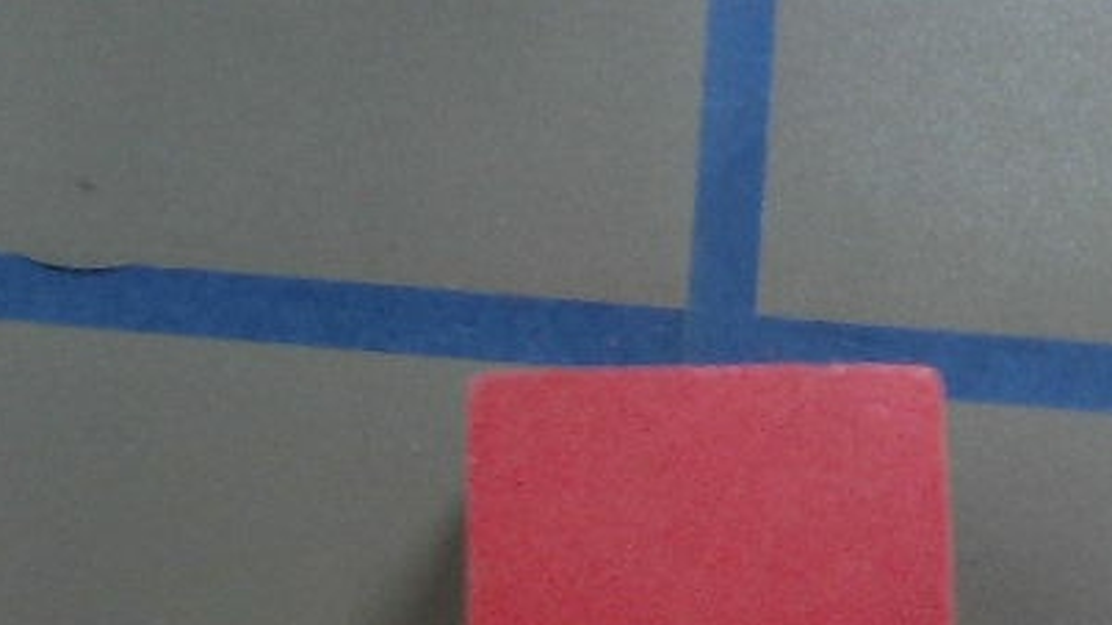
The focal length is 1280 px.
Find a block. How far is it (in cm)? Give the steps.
Pixel: (712, 576)
Edges: (468, 608), (950, 608)
Size in the image = 950 - 468 = 482 px
Actual size: about 5.0 cm
Depth = focal length * actual size / size in the image = 1280 * 5.0 / 482 = 13.3 cm
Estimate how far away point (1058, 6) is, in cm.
18.7
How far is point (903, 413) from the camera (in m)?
0.13
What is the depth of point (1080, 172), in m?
0.18
